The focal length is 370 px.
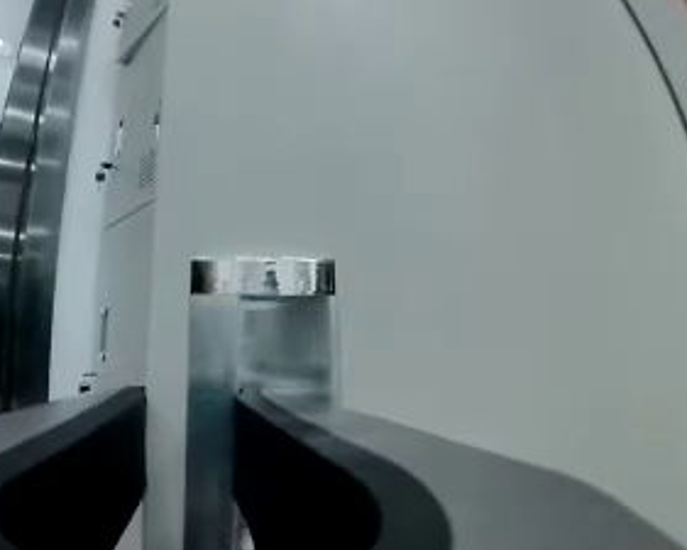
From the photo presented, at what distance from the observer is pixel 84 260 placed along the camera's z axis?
63.2cm

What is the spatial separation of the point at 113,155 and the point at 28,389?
529 millimetres

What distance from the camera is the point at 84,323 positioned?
622 millimetres

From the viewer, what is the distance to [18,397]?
50.5 centimetres

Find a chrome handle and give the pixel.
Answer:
(260, 343)

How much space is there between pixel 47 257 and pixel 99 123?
347 mm

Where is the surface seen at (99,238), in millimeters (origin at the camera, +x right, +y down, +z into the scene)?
(-508, -69, 658)

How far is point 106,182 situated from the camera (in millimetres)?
665

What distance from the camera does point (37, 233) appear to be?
56.0 cm

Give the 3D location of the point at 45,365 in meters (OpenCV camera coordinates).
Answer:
(-0.551, 0.200, 0.551)

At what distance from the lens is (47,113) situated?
0.583 metres

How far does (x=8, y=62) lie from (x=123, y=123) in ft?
1.655

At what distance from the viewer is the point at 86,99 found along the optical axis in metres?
0.651

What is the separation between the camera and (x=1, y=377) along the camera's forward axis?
0.585 meters

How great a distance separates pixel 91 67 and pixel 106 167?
316 millimetres
